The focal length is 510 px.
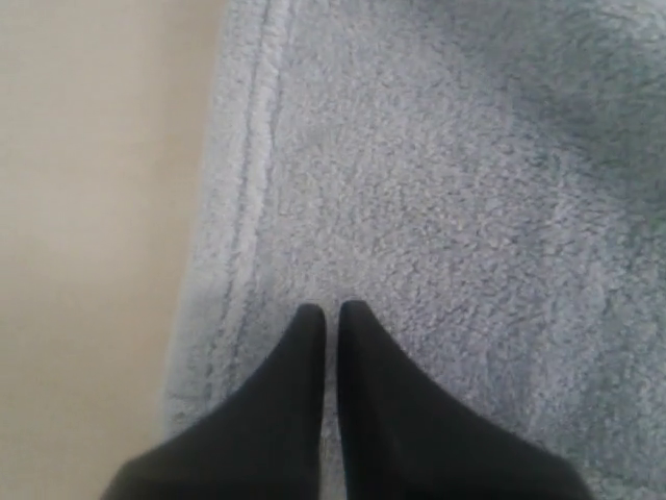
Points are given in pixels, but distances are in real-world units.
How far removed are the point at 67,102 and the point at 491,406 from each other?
165 millimetres

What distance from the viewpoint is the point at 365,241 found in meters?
0.135

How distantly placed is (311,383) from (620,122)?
0.299 ft

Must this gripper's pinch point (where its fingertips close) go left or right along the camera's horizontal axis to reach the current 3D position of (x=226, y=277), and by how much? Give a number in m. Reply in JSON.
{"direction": "left", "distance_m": 0.031}

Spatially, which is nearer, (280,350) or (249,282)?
(280,350)

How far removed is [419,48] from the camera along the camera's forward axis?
5.34 inches

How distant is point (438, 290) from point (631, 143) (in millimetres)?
54

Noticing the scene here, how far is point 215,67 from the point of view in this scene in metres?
0.157

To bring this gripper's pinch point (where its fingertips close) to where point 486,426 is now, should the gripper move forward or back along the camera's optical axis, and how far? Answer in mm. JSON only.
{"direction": "back", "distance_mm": 52}

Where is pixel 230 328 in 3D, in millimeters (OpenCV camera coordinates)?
(-28, 29, 144)

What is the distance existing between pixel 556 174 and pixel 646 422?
2.24 inches

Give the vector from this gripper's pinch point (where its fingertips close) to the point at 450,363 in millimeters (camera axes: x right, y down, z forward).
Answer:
(27, 1, 5)

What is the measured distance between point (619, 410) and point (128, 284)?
137 mm

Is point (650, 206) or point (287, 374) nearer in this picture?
point (287, 374)

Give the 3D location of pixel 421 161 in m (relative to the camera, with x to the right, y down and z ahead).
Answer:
(0.024, -0.017, 0.132)

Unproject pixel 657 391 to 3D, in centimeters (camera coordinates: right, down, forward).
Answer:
(6.9, 3.5, 11.0)

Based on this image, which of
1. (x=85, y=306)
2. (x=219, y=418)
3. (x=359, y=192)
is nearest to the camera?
(x=219, y=418)

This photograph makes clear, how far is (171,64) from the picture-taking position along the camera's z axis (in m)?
0.167

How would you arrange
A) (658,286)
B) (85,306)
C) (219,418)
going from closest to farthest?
(219,418) → (658,286) → (85,306)

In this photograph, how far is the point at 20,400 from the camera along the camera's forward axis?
6.77 inches

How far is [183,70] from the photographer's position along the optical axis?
16.4 centimetres

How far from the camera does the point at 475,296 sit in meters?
0.124

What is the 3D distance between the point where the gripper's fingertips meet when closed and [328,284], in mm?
24

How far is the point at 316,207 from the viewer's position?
0.459 feet

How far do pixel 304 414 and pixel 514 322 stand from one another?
0.069 meters

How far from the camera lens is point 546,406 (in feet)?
0.383

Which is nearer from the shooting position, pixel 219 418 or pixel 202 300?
pixel 219 418
